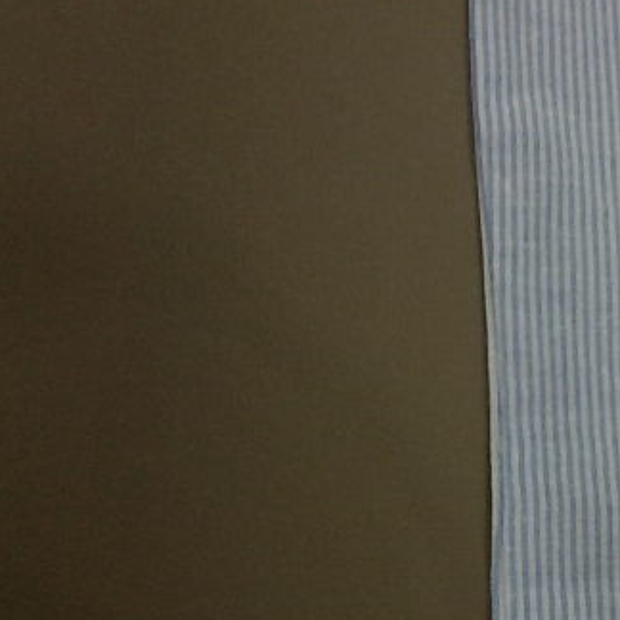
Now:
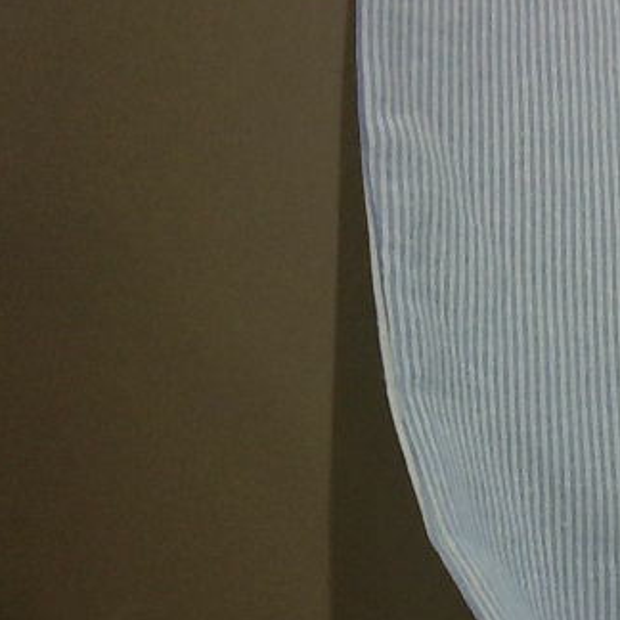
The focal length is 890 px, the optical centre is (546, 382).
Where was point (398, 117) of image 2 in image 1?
[517, 98]
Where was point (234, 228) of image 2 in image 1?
[348, 217]
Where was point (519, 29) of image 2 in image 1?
out of view
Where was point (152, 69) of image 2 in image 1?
[254, 45]
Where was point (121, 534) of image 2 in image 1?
[238, 557]
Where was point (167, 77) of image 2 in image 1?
[271, 53]
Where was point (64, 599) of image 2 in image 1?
out of view
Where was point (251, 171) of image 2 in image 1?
[364, 153]
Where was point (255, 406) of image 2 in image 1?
[377, 412]
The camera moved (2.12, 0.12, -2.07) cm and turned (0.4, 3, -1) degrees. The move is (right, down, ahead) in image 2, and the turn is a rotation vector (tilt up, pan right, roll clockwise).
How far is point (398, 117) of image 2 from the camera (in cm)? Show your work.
Match in image 1: (517, 98)
Lens distortion: small
Corrected for the turn = (517, 98) rotated by (-0.4, -3, 1) degrees = (475, 103)
Shift in x = 475 - 398 = 77 px
Pixels from centre = 475 - 546 = -71 px
Depth = (focal length * move right - pixels from centre * move ahead) / shift = (890 * 2.12 - (-71) * (-2.07)) / 77 = (1886.8 - 146.97) / 77 = 1739.83 / 77 = 22.6 cm
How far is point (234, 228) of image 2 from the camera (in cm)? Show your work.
Match in image 1: (348, 217)
Lens distortion: small
Corrected for the turn = (348, 217) rotated by (-0.4, -3, 1) degrees = (302, 217)
Shift in x = 302 - 234 = 68 px
Pixels from centre = 302 - 546 = -244 px
Depth = (focal length * move right - pixels from centre * move ahead) / shift = (890 * 2.12 - (-244) * (-2.07)) / 68 = (1886.8 - 505.08) / 68 = 1381.72 / 68 = 20.3 cm
